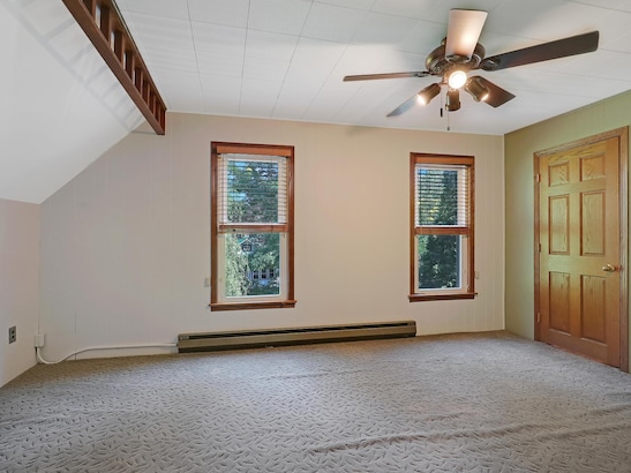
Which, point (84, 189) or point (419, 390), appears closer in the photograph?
point (419, 390)

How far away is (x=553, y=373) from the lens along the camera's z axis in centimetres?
296

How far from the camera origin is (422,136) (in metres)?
4.07

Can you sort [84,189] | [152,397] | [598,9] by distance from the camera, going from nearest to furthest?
[598,9]
[152,397]
[84,189]

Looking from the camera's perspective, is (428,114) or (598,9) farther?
(428,114)

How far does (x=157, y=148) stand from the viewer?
3358 millimetres

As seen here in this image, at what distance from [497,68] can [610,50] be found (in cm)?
93

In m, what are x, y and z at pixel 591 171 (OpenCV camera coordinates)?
(2.59, -0.61, 3.30)

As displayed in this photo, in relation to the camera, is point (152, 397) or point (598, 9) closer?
point (598, 9)

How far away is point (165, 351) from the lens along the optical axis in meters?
3.36

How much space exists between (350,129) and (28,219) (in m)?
3.16

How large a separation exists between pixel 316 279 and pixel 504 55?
2541mm

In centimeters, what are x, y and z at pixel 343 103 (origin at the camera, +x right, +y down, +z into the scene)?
(25, -123, 321)

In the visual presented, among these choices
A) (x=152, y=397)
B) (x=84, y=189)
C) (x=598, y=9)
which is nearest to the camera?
(x=598, y=9)

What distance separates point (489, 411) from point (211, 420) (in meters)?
1.80

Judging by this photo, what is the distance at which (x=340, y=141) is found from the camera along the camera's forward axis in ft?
12.6

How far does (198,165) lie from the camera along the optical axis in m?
3.45

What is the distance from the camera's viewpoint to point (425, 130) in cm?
407

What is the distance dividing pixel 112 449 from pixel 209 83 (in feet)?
8.45

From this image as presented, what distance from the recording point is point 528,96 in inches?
122

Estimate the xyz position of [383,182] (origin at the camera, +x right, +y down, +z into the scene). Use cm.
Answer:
(77, -61, 395)

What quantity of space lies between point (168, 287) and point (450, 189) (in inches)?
133

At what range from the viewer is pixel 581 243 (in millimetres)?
3370
